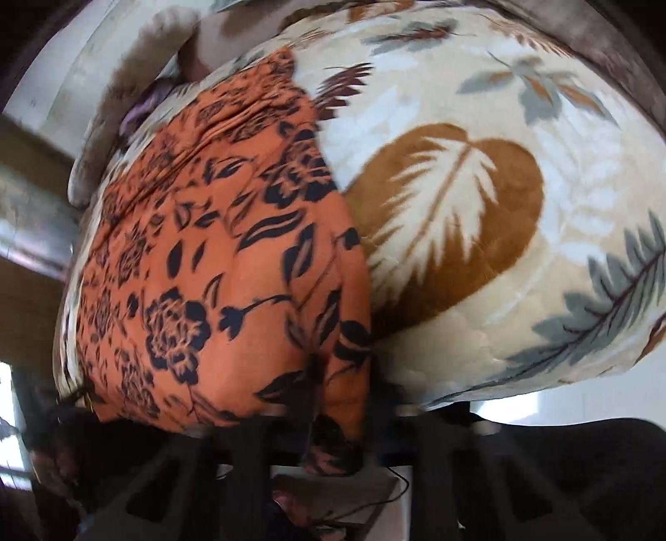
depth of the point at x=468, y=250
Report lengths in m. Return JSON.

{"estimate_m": 0.113}

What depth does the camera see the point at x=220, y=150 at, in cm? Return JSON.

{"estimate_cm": 20.6}

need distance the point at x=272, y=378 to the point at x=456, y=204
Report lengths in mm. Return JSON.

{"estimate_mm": 136}

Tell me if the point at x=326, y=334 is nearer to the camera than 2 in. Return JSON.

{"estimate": false}

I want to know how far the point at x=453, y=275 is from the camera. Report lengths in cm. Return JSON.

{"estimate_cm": 11.3}

